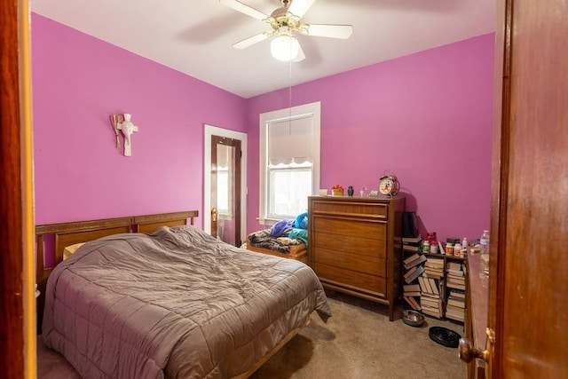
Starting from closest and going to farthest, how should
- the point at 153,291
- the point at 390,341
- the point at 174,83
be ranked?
the point at 153,291
the point at 390,341
the point at 174,83

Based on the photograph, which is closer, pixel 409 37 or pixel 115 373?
pixel 115 373

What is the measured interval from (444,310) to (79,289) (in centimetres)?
314

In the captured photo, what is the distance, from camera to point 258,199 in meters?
4.13

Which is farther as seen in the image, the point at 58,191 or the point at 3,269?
the point at 58,191

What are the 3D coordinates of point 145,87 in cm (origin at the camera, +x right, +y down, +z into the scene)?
(-160, -118, 294)

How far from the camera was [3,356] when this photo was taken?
0.32 meters

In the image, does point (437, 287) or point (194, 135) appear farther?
point (194, 135)

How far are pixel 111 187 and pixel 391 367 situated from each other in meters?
3.05

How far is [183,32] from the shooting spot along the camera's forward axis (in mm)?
2445

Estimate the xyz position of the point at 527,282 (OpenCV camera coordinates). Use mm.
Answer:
(375, 144, 392)

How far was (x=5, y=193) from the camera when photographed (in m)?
0.31

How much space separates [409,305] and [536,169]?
285 cm

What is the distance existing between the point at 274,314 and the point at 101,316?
3.46ft

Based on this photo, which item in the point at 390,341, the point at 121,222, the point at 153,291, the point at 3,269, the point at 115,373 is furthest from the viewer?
the point at 121,222

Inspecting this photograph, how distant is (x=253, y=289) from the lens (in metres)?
1.76

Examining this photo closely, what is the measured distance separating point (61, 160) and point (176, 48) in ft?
5.19

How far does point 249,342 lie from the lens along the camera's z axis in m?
1.51

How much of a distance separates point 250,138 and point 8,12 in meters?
3.95

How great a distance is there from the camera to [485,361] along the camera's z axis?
2.50 ft

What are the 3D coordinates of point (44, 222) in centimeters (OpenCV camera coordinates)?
(-211, 29, 224)

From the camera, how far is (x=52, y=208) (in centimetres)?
229

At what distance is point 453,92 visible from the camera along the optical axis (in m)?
2.61
